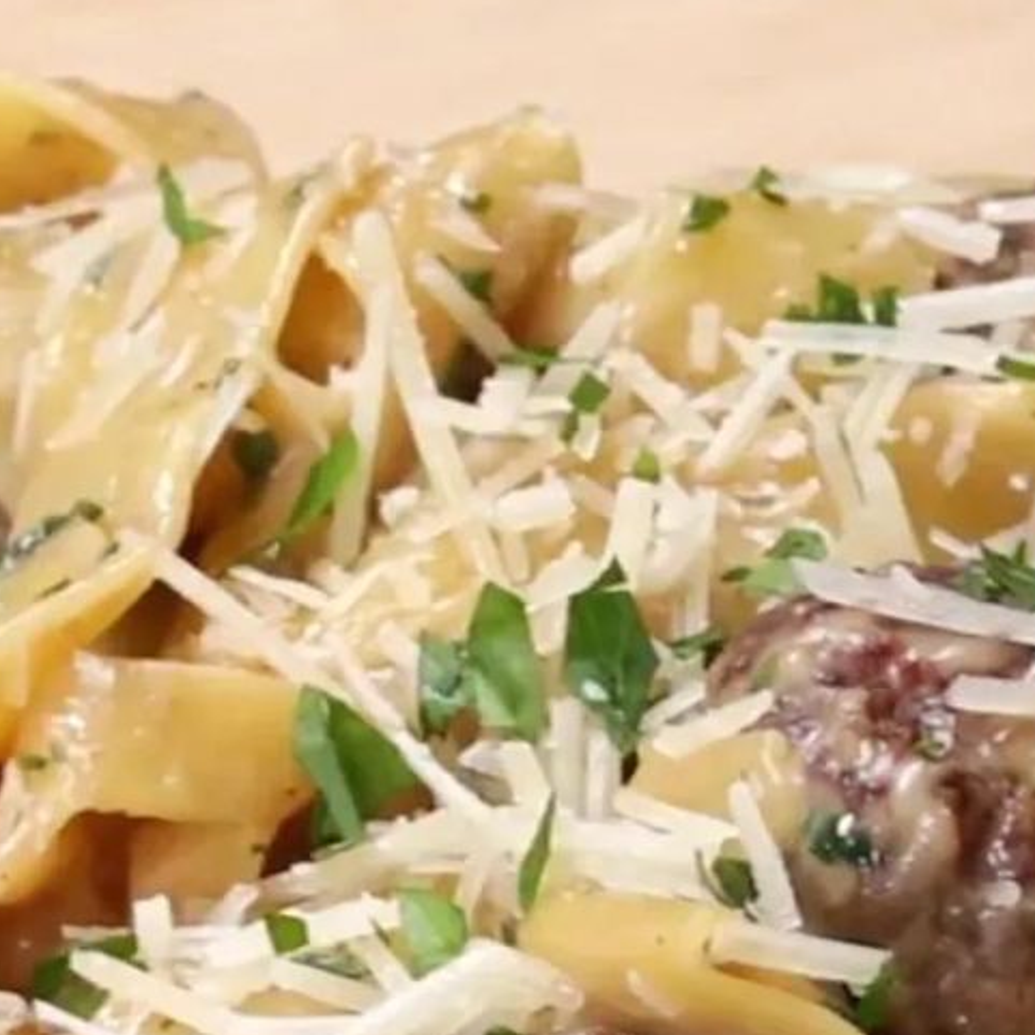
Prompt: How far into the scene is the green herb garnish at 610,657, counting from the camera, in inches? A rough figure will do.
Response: I'd say 14 in.

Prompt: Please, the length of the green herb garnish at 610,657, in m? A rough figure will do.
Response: Best guess, 0.01 m.

